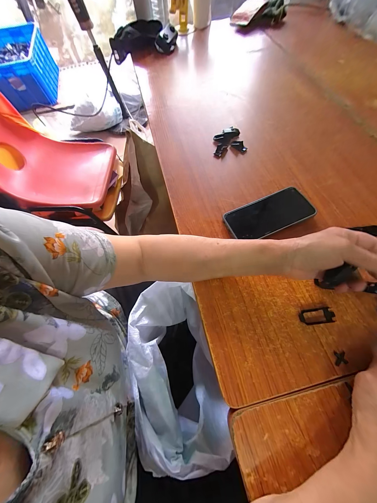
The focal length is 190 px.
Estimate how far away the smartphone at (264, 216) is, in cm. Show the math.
Opposite edges: (230, 232), (307, 200)
Actual size across the line of sight ≈ 16.1 cm
Size in pixels = √((307 − 230)² + (232 − 200)²) = 83 px
Distance from the camera = focal length × actual size ÷ size in pixels = 190 × 16.1 ÷ 83 = 36.9 cm
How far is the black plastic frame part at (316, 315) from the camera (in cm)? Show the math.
Opposite edges: (298, 318), (334, 313)
Actual size across the line of sight ≈ 5.5 cm
Size in pixels = √((334 − 298)² + (318 − 313)²) = 36 px
Distance from the camera = focal length × actual size ÷ size in pixels = 190 × 5.5 ÷ 36 = 29.0 cm
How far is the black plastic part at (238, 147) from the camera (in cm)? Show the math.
Opposite edges: (232, 142), (246, 151)
Actual size across the line of sight ≈ 4.1 cm
Size in pixels = √((246 − 232)² + (151 − 142)²) = 17 px
Distance from the camera = focal length × actual size ÷ size in pixels = 190 × 4.1 ÷ 17 = 45.8 cm
